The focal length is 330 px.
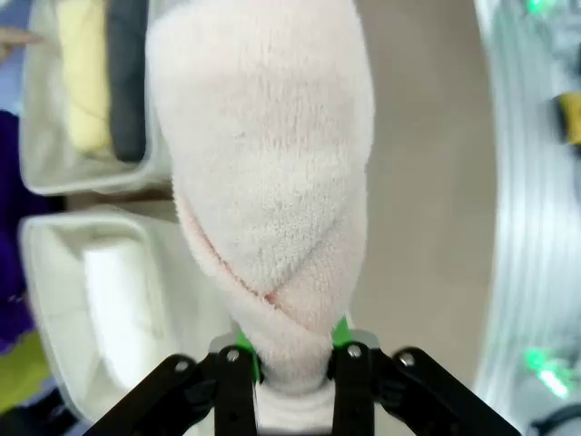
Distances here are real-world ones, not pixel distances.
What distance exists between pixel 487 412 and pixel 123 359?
1.444 ft

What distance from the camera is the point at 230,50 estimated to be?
0.071 m

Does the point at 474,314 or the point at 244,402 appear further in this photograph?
the point at 474,314

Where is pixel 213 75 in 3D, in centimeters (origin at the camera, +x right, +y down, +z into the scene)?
(-1.9, -3.6, 7.4)

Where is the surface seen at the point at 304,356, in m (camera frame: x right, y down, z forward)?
(0.005, 0.046, 0.108)

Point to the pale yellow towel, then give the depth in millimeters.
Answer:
(80,82), 311 millimeters

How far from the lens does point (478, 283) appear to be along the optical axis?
327 mm

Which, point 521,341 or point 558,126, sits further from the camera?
point 521,341

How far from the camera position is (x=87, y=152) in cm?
33.0

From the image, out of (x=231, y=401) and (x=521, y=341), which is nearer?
(x=231, y=401)

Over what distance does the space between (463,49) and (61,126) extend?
20.63 inches

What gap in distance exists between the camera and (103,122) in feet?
1.036

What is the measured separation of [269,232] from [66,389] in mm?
459

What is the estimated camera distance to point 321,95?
7.8cm

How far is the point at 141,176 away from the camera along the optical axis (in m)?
0.268

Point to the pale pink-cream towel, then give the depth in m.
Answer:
(273,182), 0.084 m

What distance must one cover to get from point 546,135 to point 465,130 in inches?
10.01

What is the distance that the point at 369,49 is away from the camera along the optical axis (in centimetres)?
32.1

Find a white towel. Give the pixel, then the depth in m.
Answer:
[123,310], 0.373 m

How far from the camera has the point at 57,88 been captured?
34.6cm

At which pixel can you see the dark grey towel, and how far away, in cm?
[128, 74], 30.4 cm
